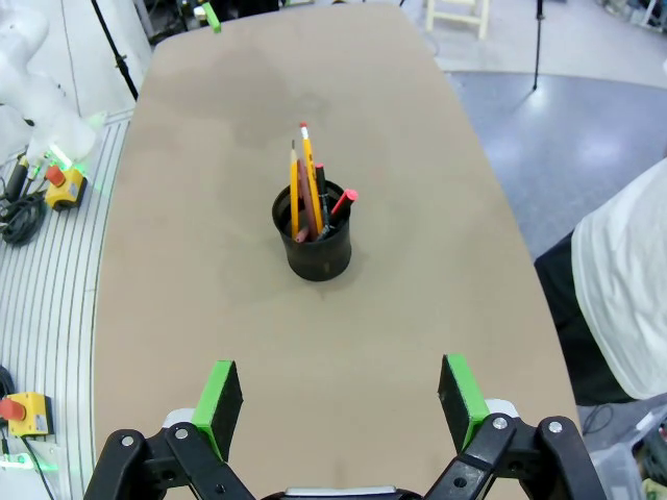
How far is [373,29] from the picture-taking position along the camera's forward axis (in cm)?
71.6

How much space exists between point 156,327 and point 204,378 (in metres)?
0.10

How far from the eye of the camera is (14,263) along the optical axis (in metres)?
0.66

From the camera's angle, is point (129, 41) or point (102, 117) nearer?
point (102, 117)

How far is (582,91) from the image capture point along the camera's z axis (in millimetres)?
2013

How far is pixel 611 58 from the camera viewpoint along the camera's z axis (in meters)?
2.24

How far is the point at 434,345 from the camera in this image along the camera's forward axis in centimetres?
42.0

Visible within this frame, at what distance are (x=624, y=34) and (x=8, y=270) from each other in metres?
4.76

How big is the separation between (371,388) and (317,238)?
18.0cm

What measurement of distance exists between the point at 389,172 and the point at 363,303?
20.3 centimetres

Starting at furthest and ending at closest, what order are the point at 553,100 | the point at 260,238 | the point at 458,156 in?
the point at 553,100 → the point at 458,156 → the point at 260,238

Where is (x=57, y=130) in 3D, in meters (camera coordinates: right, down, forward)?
(-0.642, -0.300, 0.677)

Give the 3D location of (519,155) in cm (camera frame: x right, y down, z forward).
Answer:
(96.5, -54.1, 175.7)

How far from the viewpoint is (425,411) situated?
0.39m

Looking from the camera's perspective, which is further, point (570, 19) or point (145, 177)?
point (570, 19)

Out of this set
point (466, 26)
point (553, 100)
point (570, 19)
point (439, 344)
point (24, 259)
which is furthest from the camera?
point (570, 19)

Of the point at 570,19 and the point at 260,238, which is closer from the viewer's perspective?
the point at 260,238

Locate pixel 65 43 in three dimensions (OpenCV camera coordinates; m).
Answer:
(-0.983, -0.792, 0.962)

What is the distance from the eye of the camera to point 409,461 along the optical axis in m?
0.36

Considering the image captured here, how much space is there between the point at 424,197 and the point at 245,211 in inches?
9.85

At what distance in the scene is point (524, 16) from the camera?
2.48m

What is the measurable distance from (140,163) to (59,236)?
31.7cm

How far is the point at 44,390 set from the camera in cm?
53.3
